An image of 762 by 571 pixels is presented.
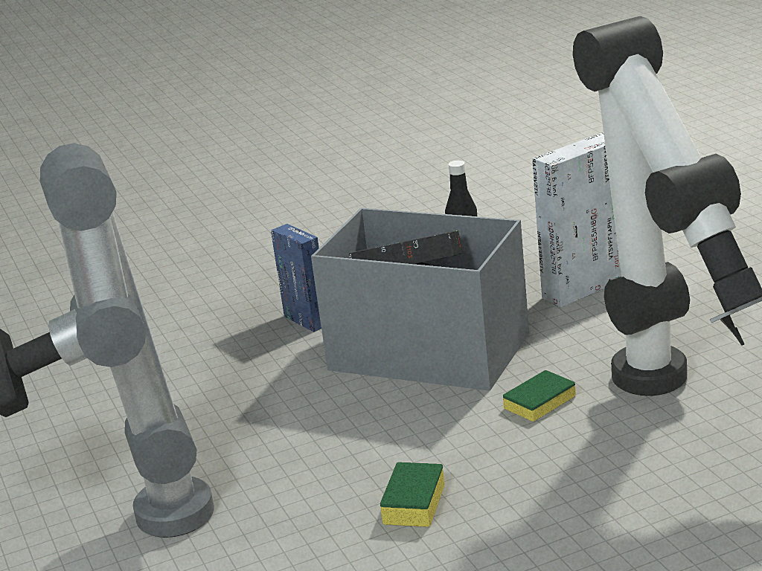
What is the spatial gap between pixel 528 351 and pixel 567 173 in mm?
318

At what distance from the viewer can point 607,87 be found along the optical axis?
2.22 meters

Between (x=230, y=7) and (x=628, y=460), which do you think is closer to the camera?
(x=628, y=460)

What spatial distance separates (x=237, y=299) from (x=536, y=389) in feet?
2.38

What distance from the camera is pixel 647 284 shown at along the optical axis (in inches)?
91.60

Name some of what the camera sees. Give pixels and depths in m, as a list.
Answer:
- sponge [539,395]: 2.372 m

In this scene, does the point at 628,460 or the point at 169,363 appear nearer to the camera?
the point at 628,460

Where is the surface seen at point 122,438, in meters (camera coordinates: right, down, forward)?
(-0.425, 0.252, 2.449)

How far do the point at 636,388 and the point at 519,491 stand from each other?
31.5 cm

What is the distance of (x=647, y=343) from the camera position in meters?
2.37

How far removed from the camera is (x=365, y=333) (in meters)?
2.51

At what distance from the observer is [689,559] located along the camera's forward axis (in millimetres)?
2003

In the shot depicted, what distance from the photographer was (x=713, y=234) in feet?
6.90

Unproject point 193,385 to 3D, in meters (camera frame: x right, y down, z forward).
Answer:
(-0.325, 0.174, 2.581)

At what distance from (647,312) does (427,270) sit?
35.6cm

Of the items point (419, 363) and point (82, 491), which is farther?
point (419, 363)

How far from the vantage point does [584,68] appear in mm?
2245

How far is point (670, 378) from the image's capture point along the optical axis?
2374 mm
